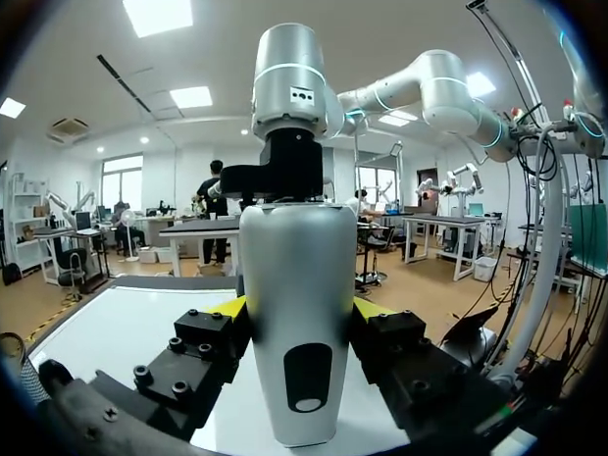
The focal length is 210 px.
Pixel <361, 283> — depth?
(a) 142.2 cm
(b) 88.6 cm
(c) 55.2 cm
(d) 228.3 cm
(d) 228.3 cm
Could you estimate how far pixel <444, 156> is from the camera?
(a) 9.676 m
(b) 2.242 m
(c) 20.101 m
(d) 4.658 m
(d) 4.658 m
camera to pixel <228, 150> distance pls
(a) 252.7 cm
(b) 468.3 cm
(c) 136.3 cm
(b) 468.3 cm
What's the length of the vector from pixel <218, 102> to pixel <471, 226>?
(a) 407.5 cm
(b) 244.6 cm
(a) 407.5 cm
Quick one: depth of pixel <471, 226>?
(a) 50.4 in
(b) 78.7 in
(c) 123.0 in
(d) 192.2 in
(b) 78.7 in
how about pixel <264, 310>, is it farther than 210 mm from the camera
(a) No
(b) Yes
(a) No
